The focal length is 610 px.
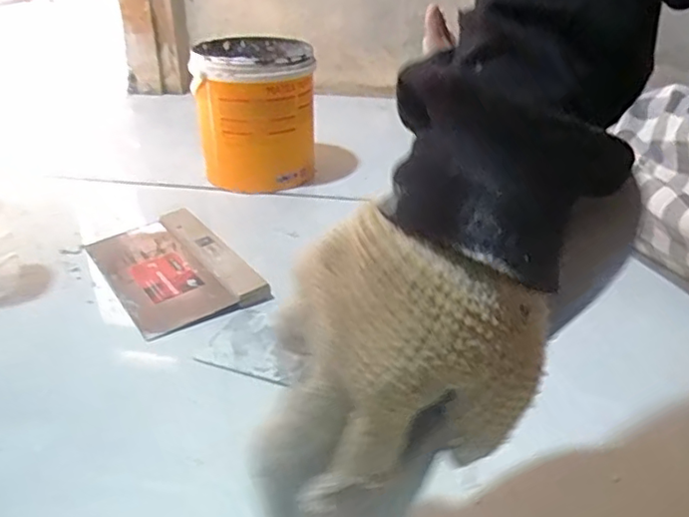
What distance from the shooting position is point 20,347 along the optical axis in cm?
50.4

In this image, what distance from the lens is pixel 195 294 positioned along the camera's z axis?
1.869 feet

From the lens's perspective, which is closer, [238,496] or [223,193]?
[238,496]

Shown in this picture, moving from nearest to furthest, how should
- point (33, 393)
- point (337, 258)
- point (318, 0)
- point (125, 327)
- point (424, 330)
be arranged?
1. point (424, 330)
2. point (337, 258)
3. point (33, 393)
4. point (125, 327)
5. point (318, 0)

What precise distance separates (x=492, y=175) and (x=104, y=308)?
43.9 cm

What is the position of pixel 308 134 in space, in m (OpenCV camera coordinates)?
(-0.045, -0.156, 0.771)

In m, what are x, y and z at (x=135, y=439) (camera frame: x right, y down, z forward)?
(-0.139, 0.120, 0.413)

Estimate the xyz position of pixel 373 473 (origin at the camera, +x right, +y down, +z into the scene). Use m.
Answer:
(0.012, 0.090, 0.258)

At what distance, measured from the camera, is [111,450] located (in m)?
0.41

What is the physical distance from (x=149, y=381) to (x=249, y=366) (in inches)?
2.97

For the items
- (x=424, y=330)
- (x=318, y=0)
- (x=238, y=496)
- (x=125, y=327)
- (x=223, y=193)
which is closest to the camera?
(x=424, y=330)

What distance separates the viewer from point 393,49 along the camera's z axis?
1.11m

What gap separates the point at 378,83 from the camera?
114.1 cm

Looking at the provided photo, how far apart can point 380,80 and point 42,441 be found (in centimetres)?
89.2

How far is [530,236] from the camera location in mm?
217

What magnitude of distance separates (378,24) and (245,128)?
472 millimetres

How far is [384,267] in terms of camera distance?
0.23 meters

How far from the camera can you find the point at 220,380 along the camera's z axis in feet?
1.54

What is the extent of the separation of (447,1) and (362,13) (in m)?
0.15

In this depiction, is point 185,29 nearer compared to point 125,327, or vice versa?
point 125,327

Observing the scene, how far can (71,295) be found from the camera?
0.58 meters

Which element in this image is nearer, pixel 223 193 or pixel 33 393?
pixel 33 393

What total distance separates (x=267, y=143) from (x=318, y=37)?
1.426 ft
